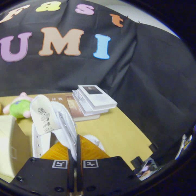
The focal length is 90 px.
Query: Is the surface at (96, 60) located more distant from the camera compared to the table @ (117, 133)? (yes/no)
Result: Yes.
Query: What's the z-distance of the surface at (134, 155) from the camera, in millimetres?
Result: Approximately 337 mm.
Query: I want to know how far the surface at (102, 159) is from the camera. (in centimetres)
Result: Approximately 6.6 cm.
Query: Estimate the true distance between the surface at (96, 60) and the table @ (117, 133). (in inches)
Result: Approximately 30.0 in.
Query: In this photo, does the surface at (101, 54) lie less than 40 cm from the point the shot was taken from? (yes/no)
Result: No.
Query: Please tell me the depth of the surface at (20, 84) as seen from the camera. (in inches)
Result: Approximately 22.3 in.
